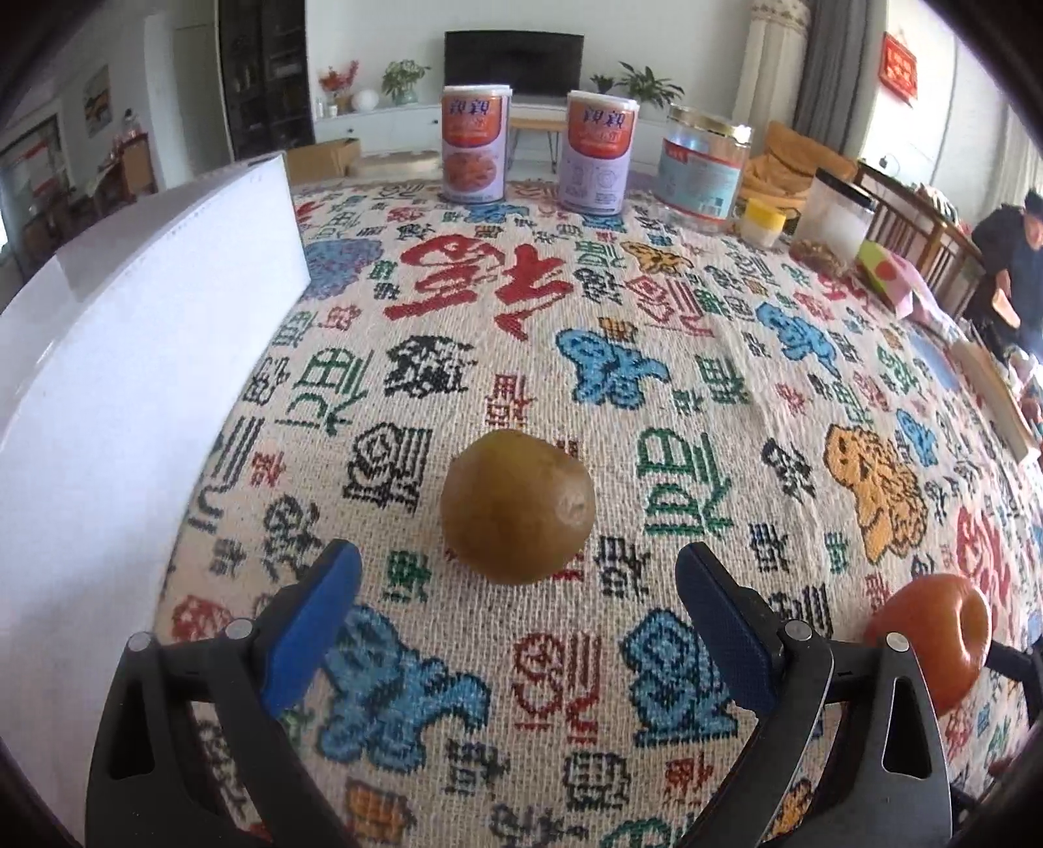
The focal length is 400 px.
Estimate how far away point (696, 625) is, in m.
0.093
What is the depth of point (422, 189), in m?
0.373
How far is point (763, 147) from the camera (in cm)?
159.8
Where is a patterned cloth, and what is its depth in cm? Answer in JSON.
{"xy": [740, 402], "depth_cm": 19.2}
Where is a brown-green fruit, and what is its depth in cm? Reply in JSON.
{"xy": [515, 496], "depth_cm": 10.8}
